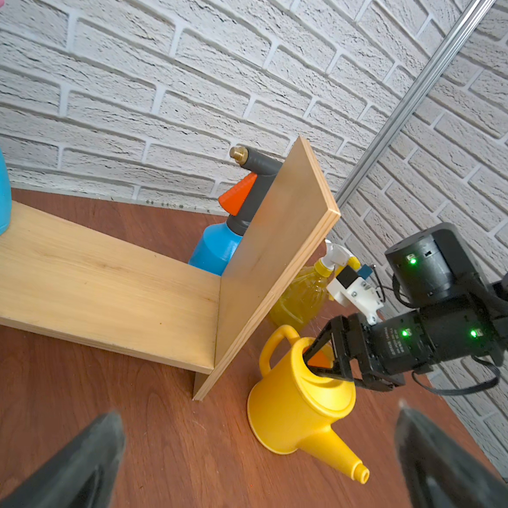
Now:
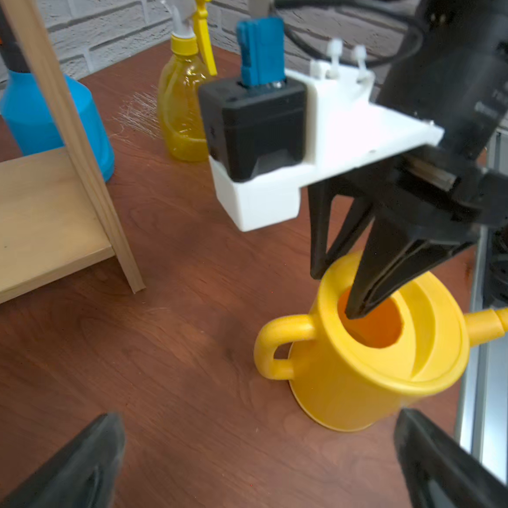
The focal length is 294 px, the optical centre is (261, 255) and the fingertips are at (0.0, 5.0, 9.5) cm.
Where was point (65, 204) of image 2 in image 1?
[202, 318]
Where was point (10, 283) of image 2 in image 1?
[150, 352]
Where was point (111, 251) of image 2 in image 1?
[209, 372]
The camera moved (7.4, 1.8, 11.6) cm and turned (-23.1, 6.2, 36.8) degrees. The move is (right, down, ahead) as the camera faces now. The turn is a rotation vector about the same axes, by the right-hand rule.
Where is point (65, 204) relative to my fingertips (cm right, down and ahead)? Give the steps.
Same point in image 1: (202, 318)
Lens distortion: small
Corrected for the turn = (202, 318) rotated by (23.1, -6.2, -36.8) degrees = (185, 239)
Parallax in x = 185 − 65 = 120 px
Pixels from centre = 185 − 261 = -76 px
Depth = (focal length × move right − pixels from centre × move ahead) / parallax = (294 × 7.4 − (-76) × 11.6) / 120 = (2175.6 − (-881.6)) / 120 = 3057.2 / 120 = 25.5 cm
Right of the camera ≈ -17.0 cm
Down from the camera ≈ -4.1 cm
From the fingertips = (right, down, depth) − fingertips = (-17.0, -4.1, 25.5) − (0.0, 5.0, 9.5) = (-17.0, -9.1, 16.0) cm
If I closed now, would that point be between the fingertips? no
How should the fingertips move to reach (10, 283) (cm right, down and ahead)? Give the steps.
Same point in image 1: (150, 352)
Lens distortion: small
Corrected for the turn = (150, 352) rotated by (23.1, -6.2, -36.8) degrees = (167, 293)
Parallax in x = 167 − 10 = 157 px
Pixels from centre = 167 − 261 = -94 px
Depth = (focal length × move right − pixels from centre × move ahead) / parallax = (294 × 7.4 − (-94) × 11.6) / 157 = (2175.6 − (-1090.4)) / 157 = 3266 / 157 = 20.8 cm
Right of the camera ≈ -17.8 cm
Down from the camera ≈ 1.8 cm
From the fingertips = (right, down, depth) − fingertips = (-17.8, 1.8, 20.8) − (0.0, 5.0, 9.5) = (-17.8, -3.2, 11.3) cm
If I closed now, would that point be between the fingertips? no
